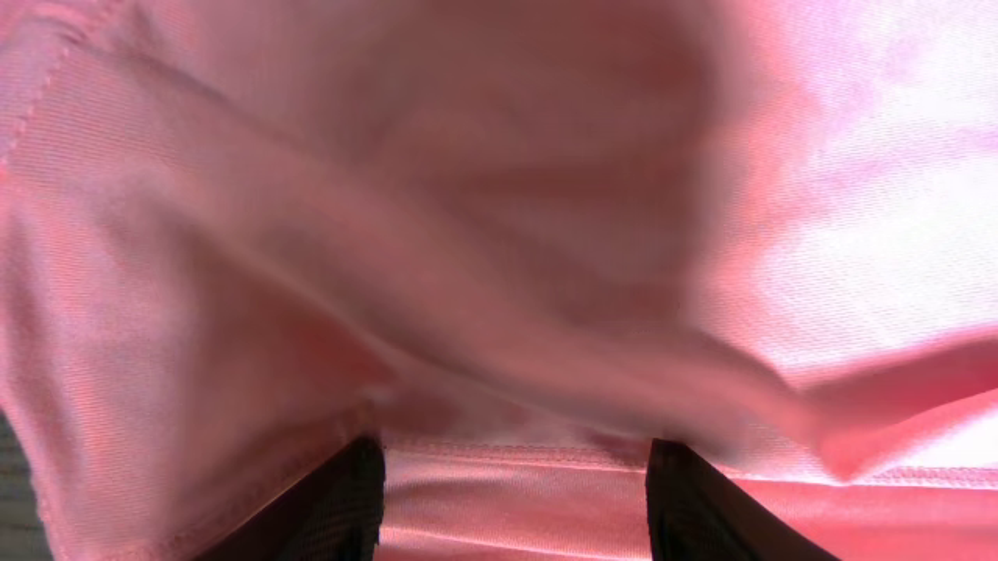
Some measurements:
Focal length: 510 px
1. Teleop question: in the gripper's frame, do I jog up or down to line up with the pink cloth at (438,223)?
It's up.
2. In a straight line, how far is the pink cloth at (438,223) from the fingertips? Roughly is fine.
Close to 46 mm.
